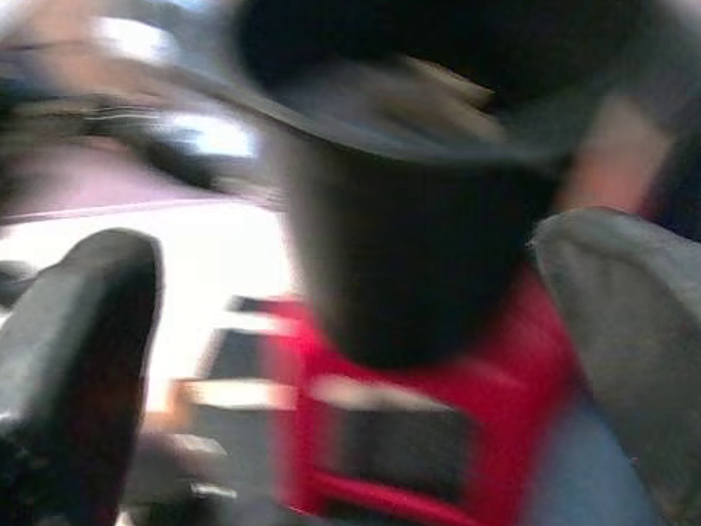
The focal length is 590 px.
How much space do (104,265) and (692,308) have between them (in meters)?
0.071

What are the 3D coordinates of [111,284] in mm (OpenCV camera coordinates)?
(-31, 3, 72)

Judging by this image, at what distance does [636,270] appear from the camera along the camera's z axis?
0.260ft

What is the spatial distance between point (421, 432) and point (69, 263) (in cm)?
87.1

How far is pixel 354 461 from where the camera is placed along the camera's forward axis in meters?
0.890

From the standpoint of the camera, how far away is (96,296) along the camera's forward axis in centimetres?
6.9

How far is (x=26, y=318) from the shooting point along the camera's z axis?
2.48 inches

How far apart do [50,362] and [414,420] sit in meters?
0.875

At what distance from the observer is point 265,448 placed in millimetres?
860

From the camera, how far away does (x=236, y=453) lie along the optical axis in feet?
2.797

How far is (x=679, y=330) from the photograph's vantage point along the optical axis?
7.1 centimetres

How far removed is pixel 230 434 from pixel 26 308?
2.771 feet

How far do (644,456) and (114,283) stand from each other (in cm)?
7.4

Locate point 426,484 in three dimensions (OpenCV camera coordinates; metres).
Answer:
(0.110, 0.332, 0.890)

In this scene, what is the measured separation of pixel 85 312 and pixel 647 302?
0.070 m

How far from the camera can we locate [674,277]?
0.073 m

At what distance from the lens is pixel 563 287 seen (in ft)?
0.331

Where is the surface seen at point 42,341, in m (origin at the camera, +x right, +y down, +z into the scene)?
(-0.033, 0.008, 0.060)
